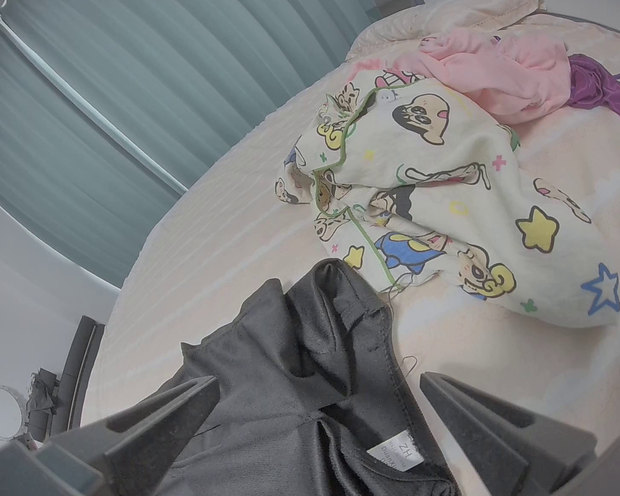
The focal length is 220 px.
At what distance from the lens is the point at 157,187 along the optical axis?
4.635ft

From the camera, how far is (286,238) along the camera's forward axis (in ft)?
0.853

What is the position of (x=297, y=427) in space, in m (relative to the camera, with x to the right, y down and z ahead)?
(-0.008, 0.106, 0.106)

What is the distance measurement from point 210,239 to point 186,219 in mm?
368

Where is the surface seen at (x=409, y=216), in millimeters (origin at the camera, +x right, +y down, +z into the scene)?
(66, -22, 138)

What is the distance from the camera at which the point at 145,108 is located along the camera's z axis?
1049mm

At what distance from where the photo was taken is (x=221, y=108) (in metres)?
1.174

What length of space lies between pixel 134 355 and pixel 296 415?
1.576ft

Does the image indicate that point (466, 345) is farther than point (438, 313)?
No

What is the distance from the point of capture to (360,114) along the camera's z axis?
6.31 inches

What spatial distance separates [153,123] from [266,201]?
54.90 inches

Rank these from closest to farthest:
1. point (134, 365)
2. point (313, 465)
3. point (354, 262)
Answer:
point (313, 465)
point (354, 262)
point (134, 365)

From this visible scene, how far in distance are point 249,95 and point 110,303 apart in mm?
2416

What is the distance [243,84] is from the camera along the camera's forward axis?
111.0 centimetres

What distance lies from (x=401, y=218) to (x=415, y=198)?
0.149 ft

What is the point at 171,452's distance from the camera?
0.047 m

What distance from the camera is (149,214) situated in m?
1.541

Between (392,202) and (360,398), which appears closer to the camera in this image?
(360,398)

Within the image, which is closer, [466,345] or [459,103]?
[466,345]

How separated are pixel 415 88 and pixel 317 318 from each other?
0.195m

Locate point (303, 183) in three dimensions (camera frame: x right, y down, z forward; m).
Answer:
(-0.008, -0.077, 0.260)

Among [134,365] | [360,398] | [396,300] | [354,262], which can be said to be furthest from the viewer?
[134,365]

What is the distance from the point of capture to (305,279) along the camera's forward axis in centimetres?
17.0
